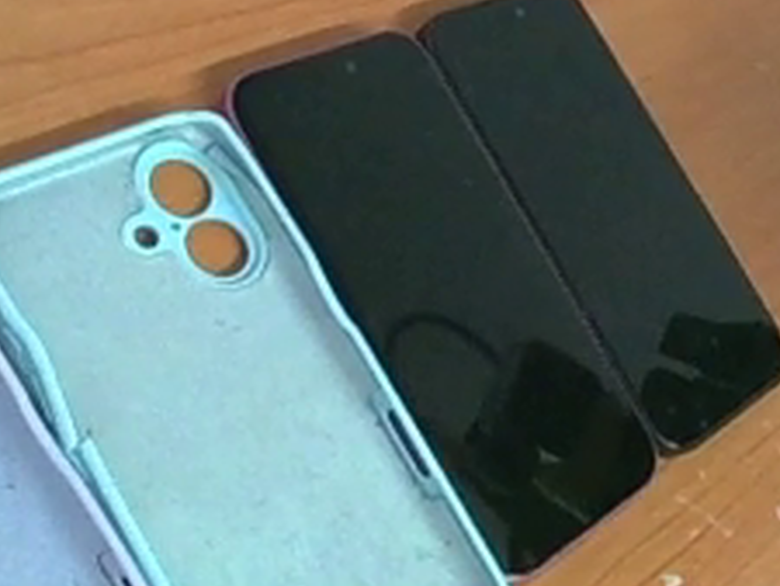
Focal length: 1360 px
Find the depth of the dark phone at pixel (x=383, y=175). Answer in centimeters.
The dark phone at pixel (x=383, y=175) sits about 36.3 cm away.
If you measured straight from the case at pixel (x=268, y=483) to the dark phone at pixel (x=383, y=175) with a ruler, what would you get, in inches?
3.6 in
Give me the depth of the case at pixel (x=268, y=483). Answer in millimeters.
306 mm, roughly.
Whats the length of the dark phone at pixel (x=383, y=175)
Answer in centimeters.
It's about 14.3 cm long.
